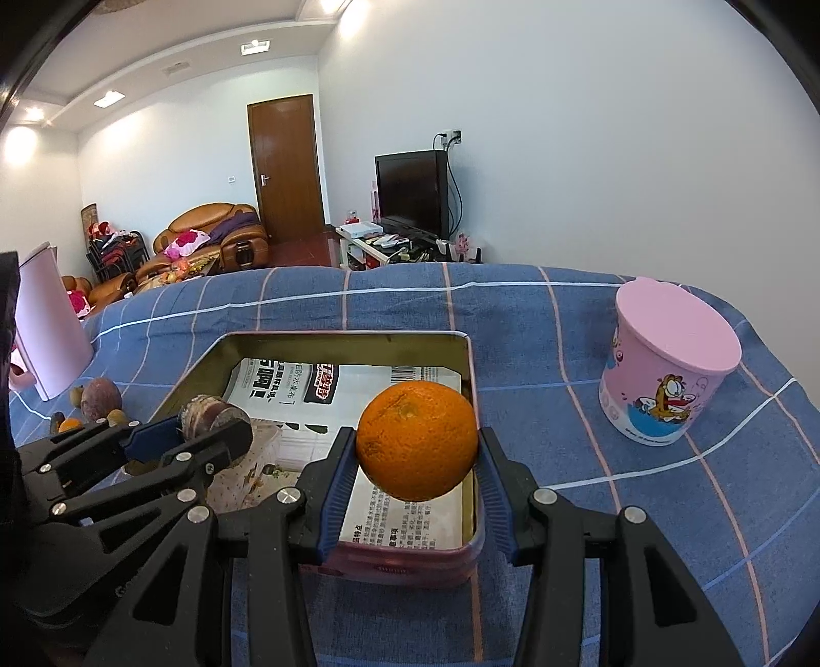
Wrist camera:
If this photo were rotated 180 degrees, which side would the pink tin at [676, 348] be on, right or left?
Left

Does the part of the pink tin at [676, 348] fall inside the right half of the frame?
Yes

